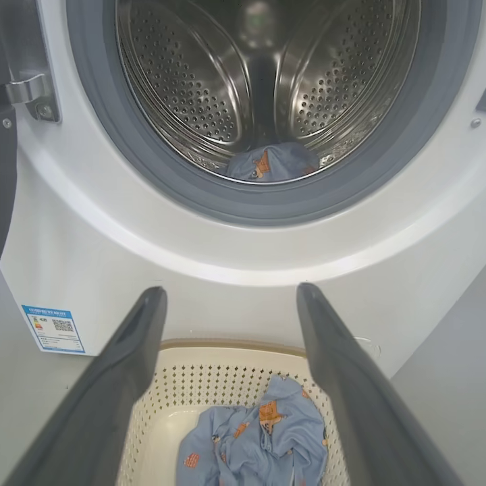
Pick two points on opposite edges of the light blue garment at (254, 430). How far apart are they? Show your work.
True size ≈ 17.6 cm
Opposite edges: (192, 430), (323, 430)
Apparent size = 323 - 192 = 131 px
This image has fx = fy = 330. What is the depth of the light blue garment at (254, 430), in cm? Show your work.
Distance from the camera = focal length · true size / apparent size = 330 · 17.6 / 131 = 44.3 cm
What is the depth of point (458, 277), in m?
0.405
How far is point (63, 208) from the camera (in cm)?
35.0
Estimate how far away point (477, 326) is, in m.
0.705
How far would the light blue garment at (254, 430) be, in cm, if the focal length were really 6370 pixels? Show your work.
Distance from the camera = focal length · true size / apparent size = 6370 · 17.6 / 131 = 855.8 cm
